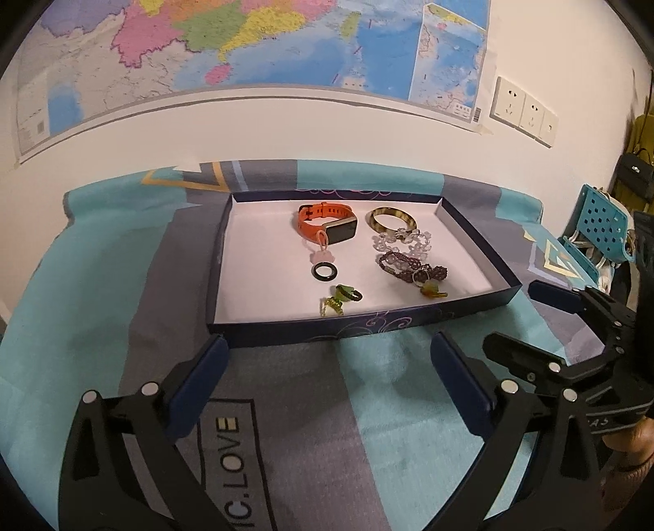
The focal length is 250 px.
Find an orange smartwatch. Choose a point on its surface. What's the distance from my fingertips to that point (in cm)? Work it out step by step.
Where the fingertips would meet: at (328, 329), depth ≈ 13.1 cm
Orange smartwatch: at (341, 229), depth ≈ 25.8 cm
Ahead = object depth − fingertip depth = 25.8 − 13.1 = 12.7 cm
Right of the fingertips ≈ 1.4 cm
Down from the fingertips ≈ -7.0 cm
Distance = √(ahead² + right² + down²) = √(12.7² + 1.4² + (-7.0)²) = 14.6 cm
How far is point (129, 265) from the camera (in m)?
0.20
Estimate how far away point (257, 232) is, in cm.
26.3
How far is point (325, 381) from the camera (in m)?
0.16
